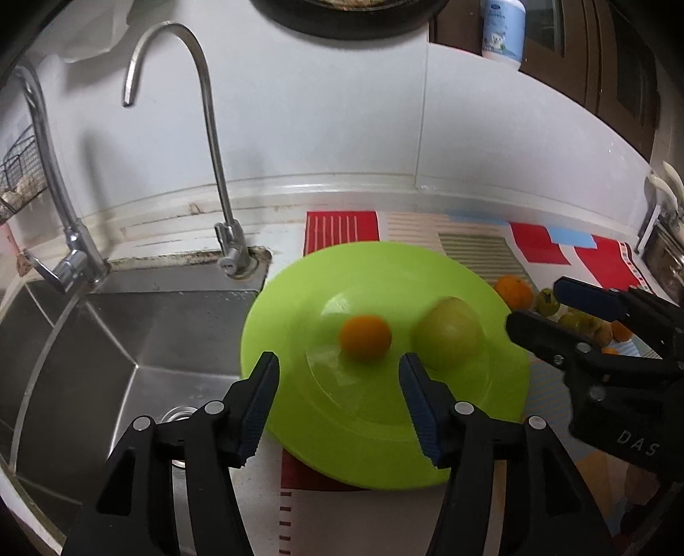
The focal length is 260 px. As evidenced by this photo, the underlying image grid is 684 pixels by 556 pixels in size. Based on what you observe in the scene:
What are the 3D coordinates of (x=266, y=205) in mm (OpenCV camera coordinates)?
(-95, -113, 325)

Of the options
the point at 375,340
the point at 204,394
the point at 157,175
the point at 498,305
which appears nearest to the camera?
the point at 375,340

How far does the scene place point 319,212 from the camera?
1.053 ft

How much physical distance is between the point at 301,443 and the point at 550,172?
0.483 m

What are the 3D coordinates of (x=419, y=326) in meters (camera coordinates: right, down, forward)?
(0.059, 0.026, 0.187)

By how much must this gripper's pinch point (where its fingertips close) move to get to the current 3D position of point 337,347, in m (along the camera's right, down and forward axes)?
(-0.001, 0.007, 0.060)

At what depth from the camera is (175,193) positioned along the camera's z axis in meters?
0.311

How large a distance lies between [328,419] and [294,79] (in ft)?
1.084

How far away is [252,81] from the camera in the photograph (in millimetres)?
221

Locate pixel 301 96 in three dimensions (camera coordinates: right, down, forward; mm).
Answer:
(-43, -225, 240)

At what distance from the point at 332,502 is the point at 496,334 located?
0.175 metres

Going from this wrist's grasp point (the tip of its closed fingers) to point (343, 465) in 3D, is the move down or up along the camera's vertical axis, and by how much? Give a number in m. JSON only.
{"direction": "down", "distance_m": 0.060}

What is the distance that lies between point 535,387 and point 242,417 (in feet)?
0.707

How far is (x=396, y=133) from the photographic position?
276 millimetres

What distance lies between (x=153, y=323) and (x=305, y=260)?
0.254 meters

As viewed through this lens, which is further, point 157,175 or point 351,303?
point 157,175

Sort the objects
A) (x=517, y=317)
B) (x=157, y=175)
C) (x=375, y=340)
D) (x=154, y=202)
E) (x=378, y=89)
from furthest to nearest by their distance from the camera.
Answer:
(x=154, y=202)
(x=157, y=175)
(x=378, y=89)
(x=375, y=340)
(x=517, y=317)

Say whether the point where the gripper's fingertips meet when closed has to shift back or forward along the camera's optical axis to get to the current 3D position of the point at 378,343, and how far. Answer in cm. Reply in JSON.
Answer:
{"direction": "forward", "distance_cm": 4.1}

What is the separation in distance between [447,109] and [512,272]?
8.51 inches

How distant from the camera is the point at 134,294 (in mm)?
269

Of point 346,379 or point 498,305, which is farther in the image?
point 498,305

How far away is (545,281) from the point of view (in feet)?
0.843

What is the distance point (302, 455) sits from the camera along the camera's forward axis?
0.121m

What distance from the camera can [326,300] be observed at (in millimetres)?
220

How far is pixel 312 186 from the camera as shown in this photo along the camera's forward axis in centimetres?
31.8

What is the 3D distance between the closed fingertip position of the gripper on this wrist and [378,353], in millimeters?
51
